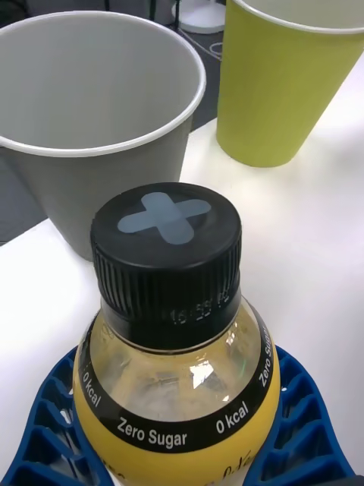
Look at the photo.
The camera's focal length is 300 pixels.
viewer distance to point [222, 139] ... 52.9 cm
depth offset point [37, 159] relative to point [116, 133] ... -20.3 cm
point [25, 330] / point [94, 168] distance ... 24.2 cm
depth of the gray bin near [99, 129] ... 40.2 cm
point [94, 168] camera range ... 22.1 cm
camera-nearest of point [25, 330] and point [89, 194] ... Point [89, 194]
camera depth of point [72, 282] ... 39.0 cm
